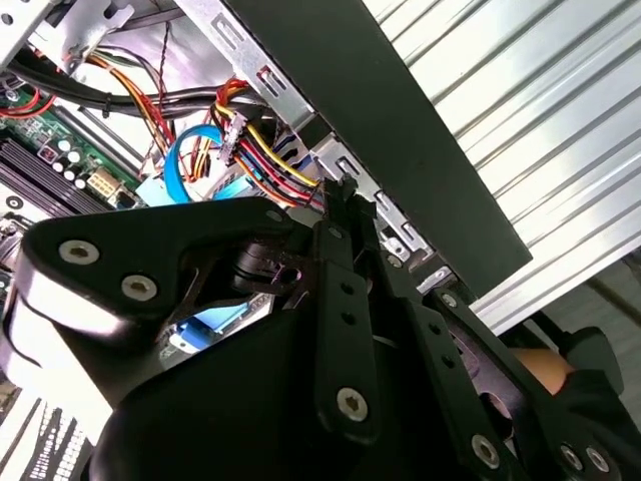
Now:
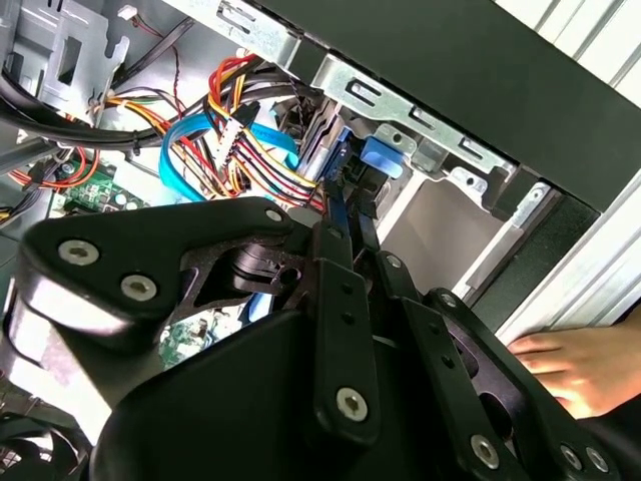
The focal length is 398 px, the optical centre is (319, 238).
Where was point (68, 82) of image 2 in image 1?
[54, 24]
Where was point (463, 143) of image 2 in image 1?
[403, 225]
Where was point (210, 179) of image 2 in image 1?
hidden
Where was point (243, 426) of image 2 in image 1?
on the gripper
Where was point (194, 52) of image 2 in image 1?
[186, 35]
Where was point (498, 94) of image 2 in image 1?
[438, 202]
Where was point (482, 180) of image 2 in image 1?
[406, 251]
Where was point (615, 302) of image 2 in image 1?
hidden
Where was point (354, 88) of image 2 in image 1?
[341, 163]
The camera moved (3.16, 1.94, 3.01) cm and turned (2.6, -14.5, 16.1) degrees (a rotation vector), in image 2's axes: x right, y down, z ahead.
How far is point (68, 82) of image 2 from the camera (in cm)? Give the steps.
Same point in image 1: (54, 24)
Lens distortion: small
Corrected for the turn = (54, 24) rotated by (-2.6, 14.5, -16.1) degrees = (146, 129)
Parallax in x = 146 − 68 = 78 px
Pixels from centre = 146 − 319 = -173 px
Depth = (focal length × move right − pixels from centre × move ahead) ÷ parallax = (398 × 3.16 − (-173) × 3.01) ÷ 78 = (1257.68 − (-520.73)) ÷ 78 = 1778.41 ÷ 78 = 22.8 cm
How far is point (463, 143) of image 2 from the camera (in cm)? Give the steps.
Same point in image 1: (403, 225)
Lens distortion: small
Corrected for the turn = (403, 225) rotated by (-2.6, 14.5, -16.1) degrees = (510, 203)
Parallax in y = 203 − 143 = 60 px
Pixels from centre = 203 − 238 = -35 px
Depth = (focal length × move down − pixels from centre × move ahead) ÷ parallax = (398 × 1.94 − (-35) × 3.01) ÷ 60 = (772.12 − (-105.35)) ÷ 60 = 877.47 ÷ 60 = 14.6 cm
